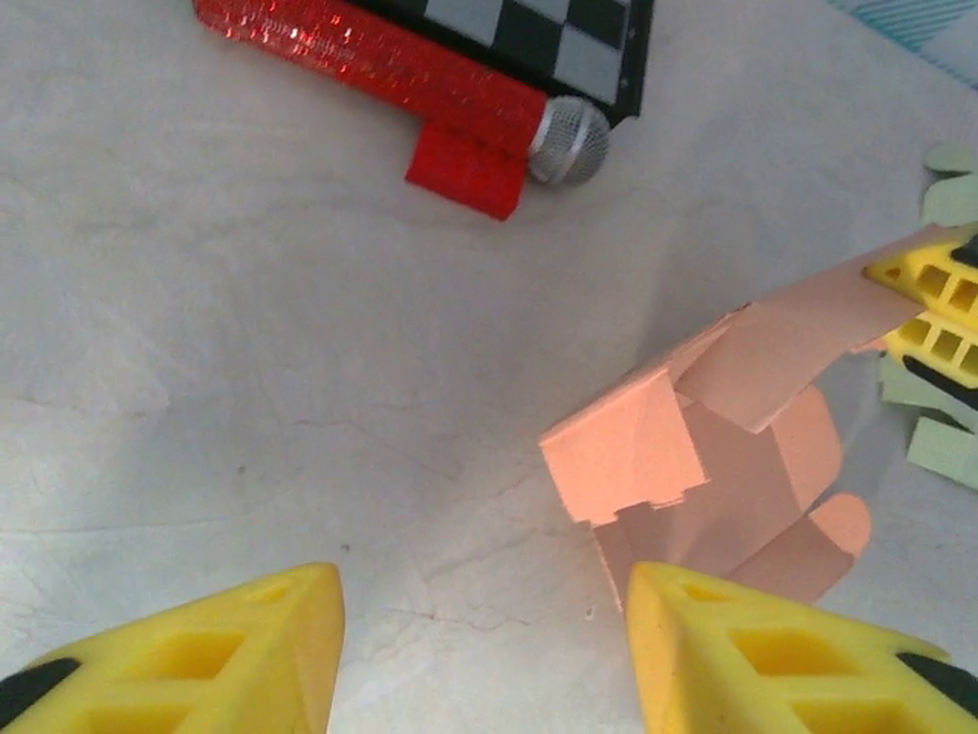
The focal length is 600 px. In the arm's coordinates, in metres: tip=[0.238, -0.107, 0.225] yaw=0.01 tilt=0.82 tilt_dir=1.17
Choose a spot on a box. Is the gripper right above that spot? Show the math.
Box: pixel (627, 454)
Going straight down, the gripper lands at: (306, 559)
Gap right in the picture: about 0.099 m
Gap up in the picture: about 0.038 m
Picture right, in the arm's axes = (cos(yaw), sin(yaw)) = (cos(0.01), sin(0.01)) = (1.000, 0.010)
Picture up, in the arm's axes = (-sin(yaw), cos(yaw)) = (-0.010, 1.000)
Move = gap right * picture right + gap up * picture up = 0.099 * (1.000, 0.010) + 0.038 * (-0.010, 1.000) = (0.099, 0.039) m
Target = tip + move = (0.238, -0.107) + (0.099, 0.039) = (0.337, -0.068) m
Distance to move = sqrt(0.099^2 + 0.039^2) = 0.106 m
Lined up (within 0.02 m)? 0.106 >= 0.02, so no
